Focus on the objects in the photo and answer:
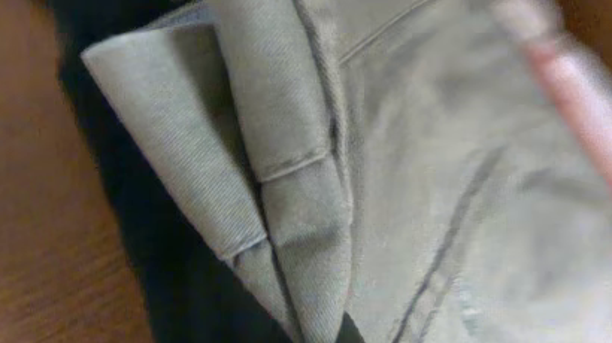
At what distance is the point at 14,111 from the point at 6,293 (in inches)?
2.88

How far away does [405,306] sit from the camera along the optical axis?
0.777 feet

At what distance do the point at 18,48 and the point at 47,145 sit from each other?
0.044 metres

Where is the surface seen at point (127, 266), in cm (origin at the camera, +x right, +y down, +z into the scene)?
(-7.5, 4.0, 20.6)

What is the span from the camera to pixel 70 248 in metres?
0.199

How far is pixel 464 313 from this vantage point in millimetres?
237

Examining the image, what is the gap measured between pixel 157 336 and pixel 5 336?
5.6cm

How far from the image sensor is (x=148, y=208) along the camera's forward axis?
211 millimetres

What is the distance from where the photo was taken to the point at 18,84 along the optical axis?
0.202 m

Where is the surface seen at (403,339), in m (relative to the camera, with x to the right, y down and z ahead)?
(0.047, 0.081, 0.234)

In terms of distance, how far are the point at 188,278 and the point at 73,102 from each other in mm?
91

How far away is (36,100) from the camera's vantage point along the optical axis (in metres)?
0.204

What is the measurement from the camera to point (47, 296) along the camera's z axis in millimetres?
193

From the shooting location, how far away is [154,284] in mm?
205

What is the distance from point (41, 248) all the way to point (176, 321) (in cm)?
6.2

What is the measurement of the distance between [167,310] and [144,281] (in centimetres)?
1.6

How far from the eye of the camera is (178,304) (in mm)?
206

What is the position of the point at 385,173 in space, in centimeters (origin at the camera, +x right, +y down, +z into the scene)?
(4.2, 0.1, 25.4)
